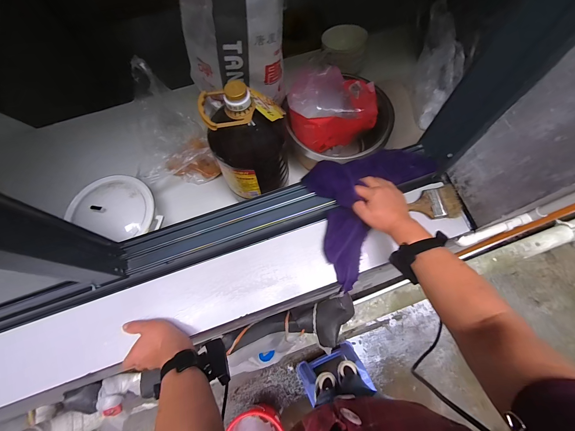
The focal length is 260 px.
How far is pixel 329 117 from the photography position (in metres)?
0.595

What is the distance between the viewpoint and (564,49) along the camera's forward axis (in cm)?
32.6

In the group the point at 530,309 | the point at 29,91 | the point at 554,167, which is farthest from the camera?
the point at 530,309

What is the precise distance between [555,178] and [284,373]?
4.887 feet

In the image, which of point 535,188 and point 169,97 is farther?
point 169,97

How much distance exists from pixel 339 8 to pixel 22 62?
1.900 metres

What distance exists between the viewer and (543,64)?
349 millimetres

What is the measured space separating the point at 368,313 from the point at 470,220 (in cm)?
98.3

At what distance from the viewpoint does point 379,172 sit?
56.5cm

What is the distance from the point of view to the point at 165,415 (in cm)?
36.0

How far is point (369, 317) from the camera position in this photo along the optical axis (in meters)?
1.399

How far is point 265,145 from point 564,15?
453 mm

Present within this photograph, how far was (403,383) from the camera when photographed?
1491 millimetres

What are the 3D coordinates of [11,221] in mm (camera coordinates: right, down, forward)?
(-355, 8, 338)

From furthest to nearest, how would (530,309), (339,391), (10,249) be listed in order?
(530,309) > (339,391) > (10,249)

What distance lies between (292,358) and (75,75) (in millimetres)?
2155

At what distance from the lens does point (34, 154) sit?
944 mm

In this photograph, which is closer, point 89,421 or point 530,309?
point 89,421

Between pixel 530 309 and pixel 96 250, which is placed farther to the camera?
pixel 530 309

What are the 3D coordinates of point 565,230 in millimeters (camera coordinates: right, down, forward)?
(1781, 93, 1687)

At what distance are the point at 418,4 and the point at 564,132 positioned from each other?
770mm

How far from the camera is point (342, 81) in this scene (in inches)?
28.34

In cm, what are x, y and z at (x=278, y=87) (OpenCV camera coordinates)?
(-2.2, -31.0, 63.8)
